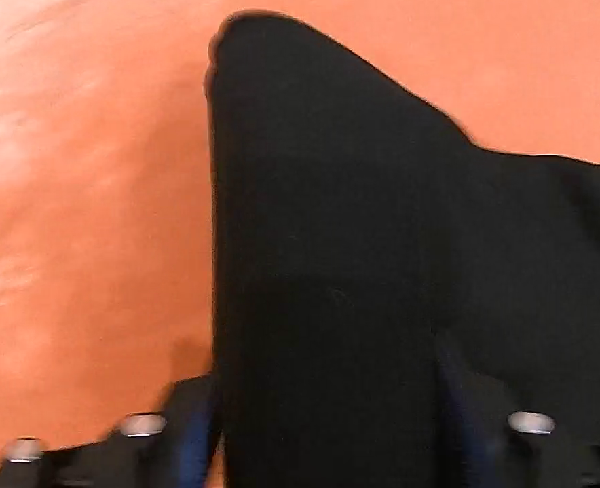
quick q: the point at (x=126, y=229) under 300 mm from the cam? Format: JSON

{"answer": true}

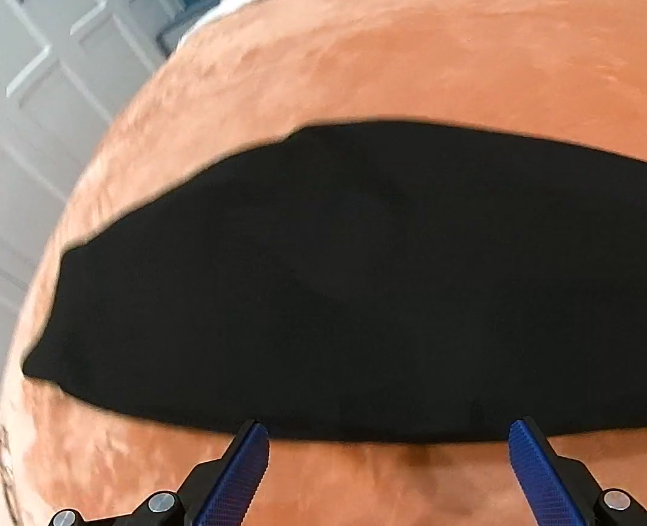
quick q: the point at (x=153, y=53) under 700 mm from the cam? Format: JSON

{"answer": false}

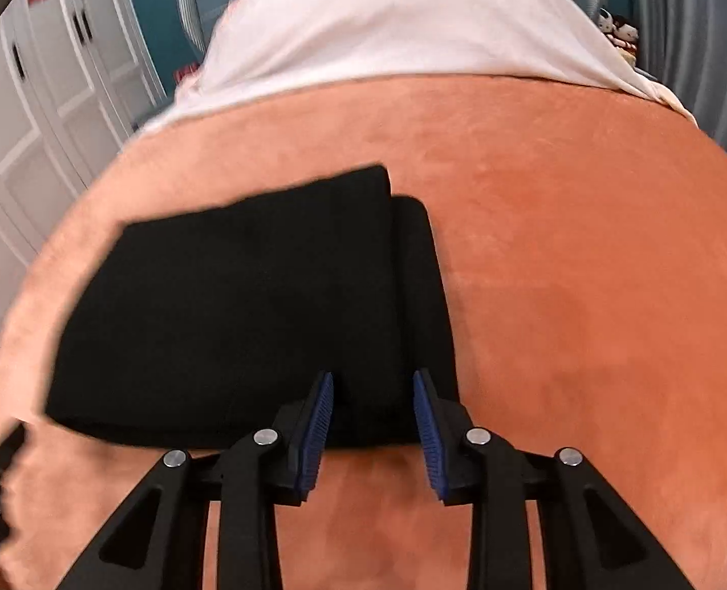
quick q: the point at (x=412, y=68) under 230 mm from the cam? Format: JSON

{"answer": false}

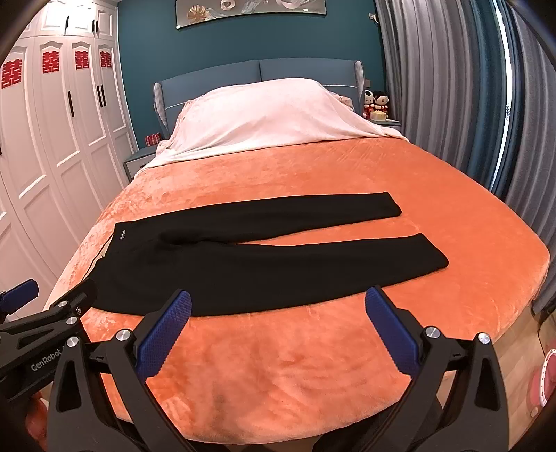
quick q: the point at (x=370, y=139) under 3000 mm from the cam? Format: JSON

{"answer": true}

